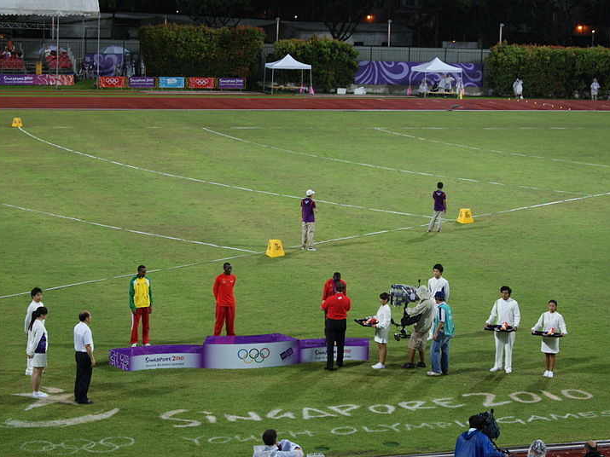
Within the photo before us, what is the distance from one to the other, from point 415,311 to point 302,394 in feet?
9.95

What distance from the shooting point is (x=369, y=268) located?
2836 centimetres

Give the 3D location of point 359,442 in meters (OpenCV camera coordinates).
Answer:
(0.88, 3.46, 15.77)

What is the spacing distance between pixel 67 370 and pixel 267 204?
19.1 meters

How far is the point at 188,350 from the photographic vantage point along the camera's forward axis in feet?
64.1

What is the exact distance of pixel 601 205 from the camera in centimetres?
3881

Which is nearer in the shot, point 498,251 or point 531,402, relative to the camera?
point 531,402

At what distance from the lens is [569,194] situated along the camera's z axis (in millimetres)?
40839

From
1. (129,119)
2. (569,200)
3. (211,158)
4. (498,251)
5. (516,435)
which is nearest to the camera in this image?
(516,435)

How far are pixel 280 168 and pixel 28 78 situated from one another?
37352 millimetres

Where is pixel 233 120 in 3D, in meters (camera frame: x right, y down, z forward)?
(-4.35, -6.55, 59.35)

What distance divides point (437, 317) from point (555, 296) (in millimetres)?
7518

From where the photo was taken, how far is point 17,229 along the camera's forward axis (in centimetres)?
3263

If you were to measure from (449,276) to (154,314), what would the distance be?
8.66 metres

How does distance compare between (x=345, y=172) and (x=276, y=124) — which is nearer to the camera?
(x=345, y=172)

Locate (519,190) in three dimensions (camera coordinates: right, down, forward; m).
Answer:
(9.14, -1.61, 41.56)

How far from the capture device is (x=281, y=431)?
16.1 m

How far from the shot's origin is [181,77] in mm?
78567

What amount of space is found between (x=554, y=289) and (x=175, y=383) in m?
12.0

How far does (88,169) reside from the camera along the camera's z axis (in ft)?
142

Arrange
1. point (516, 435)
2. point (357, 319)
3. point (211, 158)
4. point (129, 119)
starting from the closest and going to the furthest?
point (516, 435), point (357, 319), point (211, 158), point (129, 119)

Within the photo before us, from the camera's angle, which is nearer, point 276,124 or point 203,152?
point 203,152

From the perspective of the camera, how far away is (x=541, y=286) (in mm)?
26544
